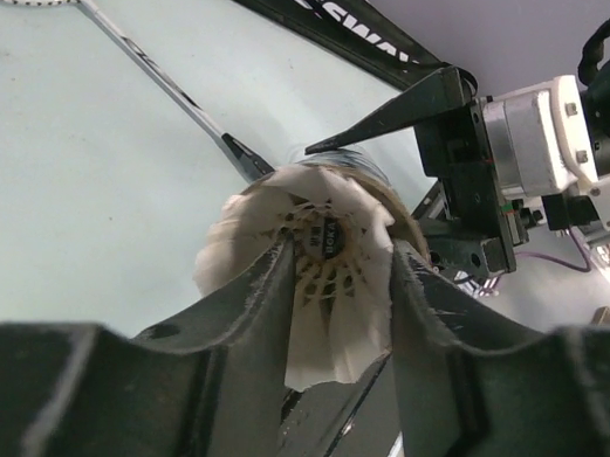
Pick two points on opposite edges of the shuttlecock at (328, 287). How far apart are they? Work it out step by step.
Physical span ≈ 6.8 cm
Edges: (241, 194), (387, 351)
Span in pixels = √((387 − 241)² + (351 − 194)²) = 214 px
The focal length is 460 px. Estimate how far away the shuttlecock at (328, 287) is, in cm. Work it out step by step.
Depth = focal length × physical span / span in pixels = 460 × 6.8 / 214 = 14.6 cm
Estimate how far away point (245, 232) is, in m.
0.156
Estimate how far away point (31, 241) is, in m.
0.391
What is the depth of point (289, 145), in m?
0.587
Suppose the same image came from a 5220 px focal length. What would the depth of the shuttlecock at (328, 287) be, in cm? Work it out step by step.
Depth = focal length × physical span / span in pixels = 5220 × 6.8 / 214 = 165.9 cm
